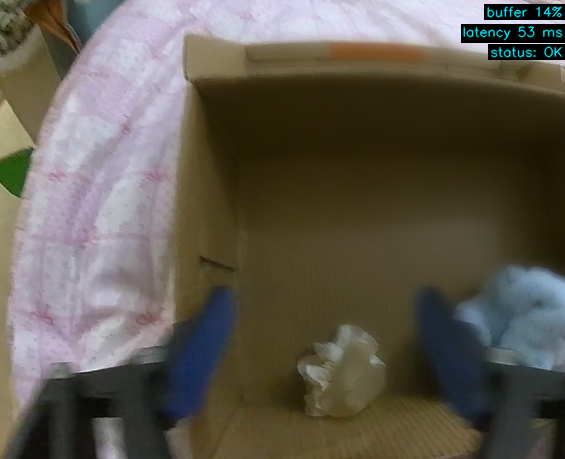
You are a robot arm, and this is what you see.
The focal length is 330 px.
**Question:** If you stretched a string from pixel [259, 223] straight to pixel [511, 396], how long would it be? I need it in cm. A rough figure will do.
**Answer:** ~20 cm

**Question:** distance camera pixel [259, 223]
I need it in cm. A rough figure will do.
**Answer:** ~24 cm

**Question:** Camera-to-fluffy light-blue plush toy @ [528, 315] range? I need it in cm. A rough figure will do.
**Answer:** ~15 cm

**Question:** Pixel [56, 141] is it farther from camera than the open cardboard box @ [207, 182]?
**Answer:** yes

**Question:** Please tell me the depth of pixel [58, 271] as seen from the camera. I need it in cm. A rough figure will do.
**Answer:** ~25 cm

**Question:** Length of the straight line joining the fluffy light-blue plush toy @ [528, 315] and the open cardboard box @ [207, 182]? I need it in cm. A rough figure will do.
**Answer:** ~20 cm

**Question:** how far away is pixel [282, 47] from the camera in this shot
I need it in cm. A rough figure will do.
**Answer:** ~29 cm

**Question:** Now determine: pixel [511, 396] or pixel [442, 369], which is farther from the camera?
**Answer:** pixel [442, 369]

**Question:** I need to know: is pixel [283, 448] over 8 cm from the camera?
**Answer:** yes

